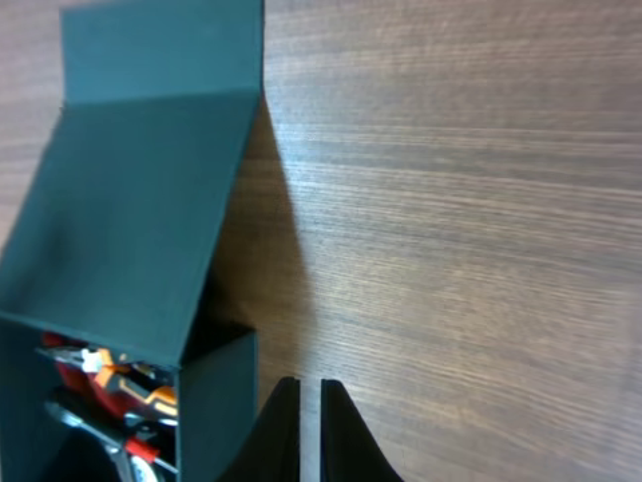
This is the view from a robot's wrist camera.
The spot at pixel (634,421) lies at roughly 22 cm from the camera.
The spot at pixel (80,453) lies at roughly 40 cm from the camera.
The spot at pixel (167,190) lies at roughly 28 cm from the camera.
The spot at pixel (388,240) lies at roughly 26 cm from the camera.
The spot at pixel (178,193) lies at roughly 28 cm from the camera.
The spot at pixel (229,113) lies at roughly 29 cm from the camera.
